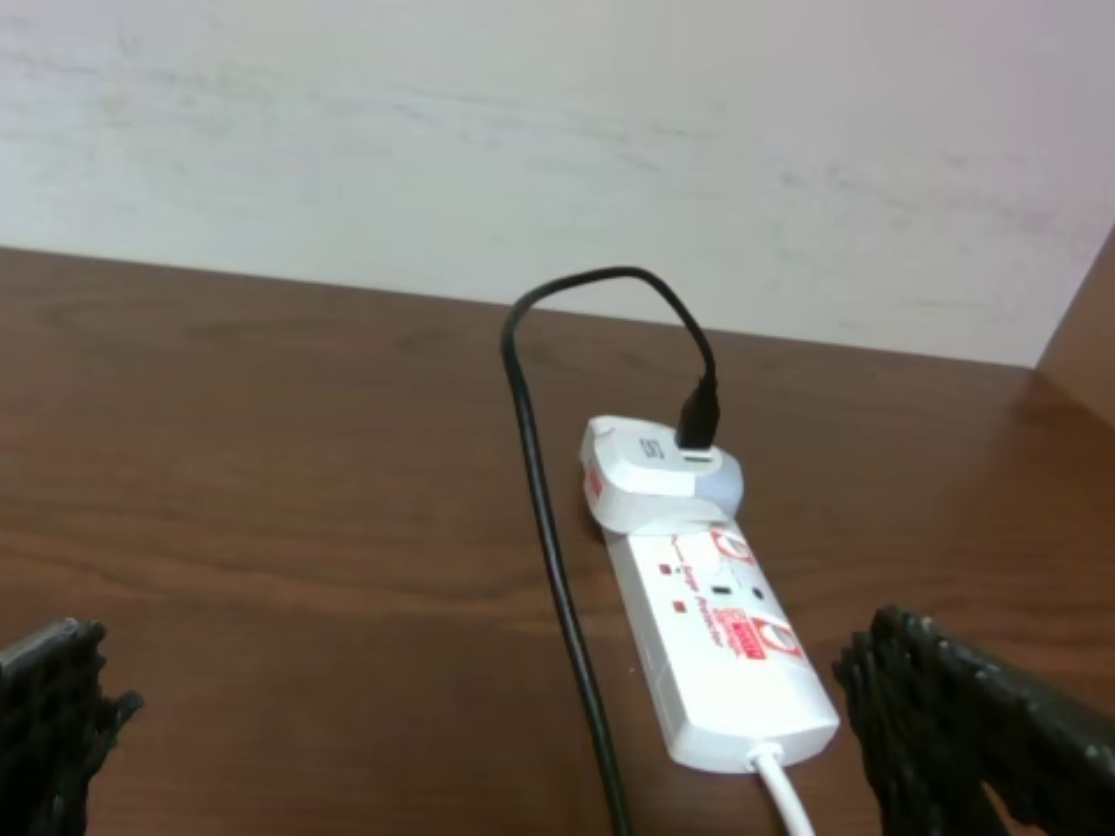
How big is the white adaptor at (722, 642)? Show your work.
Actual size ≈ 15.5 cm
Edges: (652, 424), (763, 766)
Size in pixels = sqrt((763 - 652)^2 + (766 - 424)^2) = 360 px
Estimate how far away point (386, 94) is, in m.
0.531
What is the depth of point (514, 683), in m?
0.293
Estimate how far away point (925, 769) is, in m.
0.075
